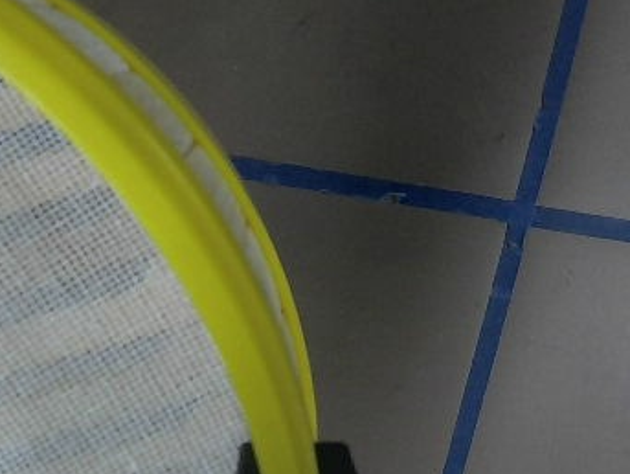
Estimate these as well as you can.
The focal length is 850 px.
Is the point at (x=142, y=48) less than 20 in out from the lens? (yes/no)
yes
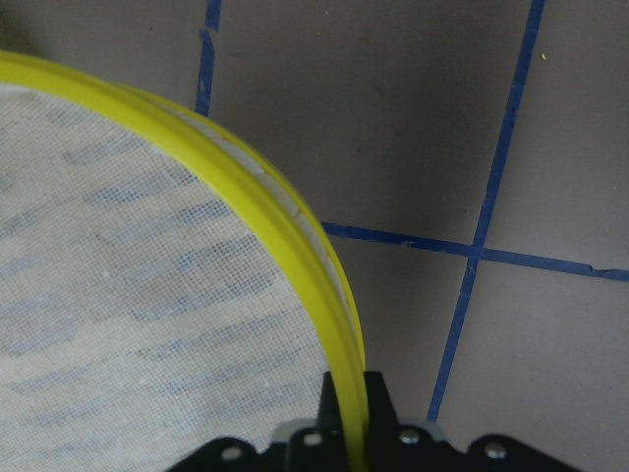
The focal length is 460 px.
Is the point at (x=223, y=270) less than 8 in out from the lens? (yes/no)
yes
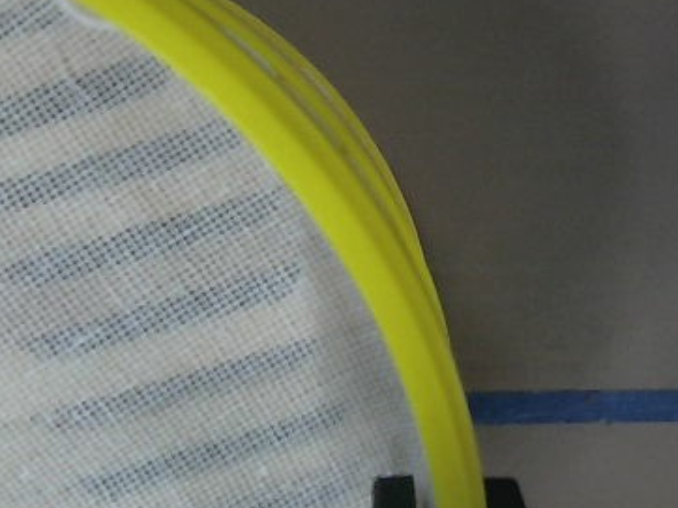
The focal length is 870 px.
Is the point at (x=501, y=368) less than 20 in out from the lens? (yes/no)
yes
